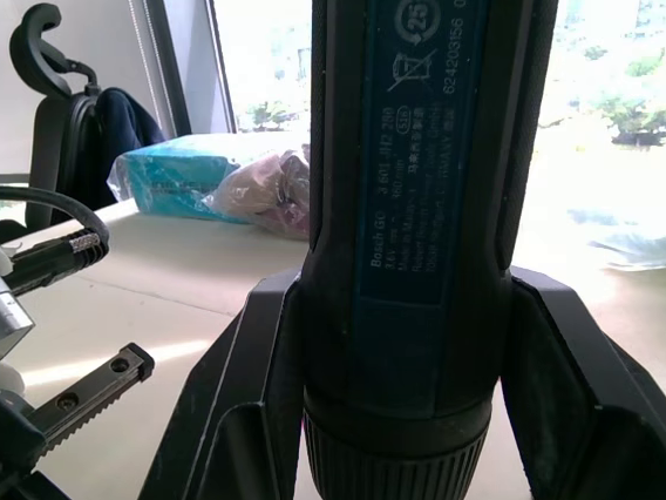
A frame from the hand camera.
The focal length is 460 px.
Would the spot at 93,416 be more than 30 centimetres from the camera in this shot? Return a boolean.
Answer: false
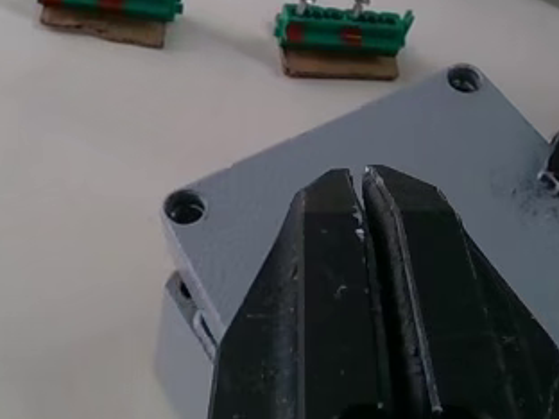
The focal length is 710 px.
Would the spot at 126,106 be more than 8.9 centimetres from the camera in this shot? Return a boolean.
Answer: true
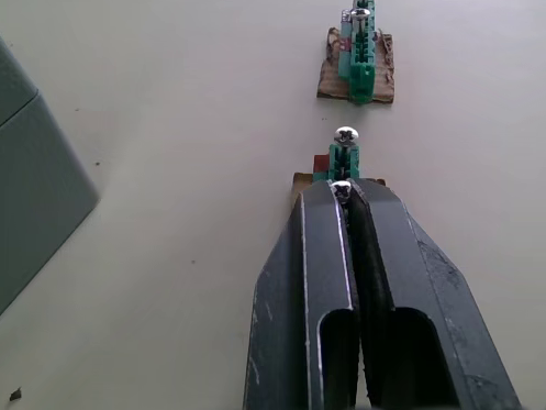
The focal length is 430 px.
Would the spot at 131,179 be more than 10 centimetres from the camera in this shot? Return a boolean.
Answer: true
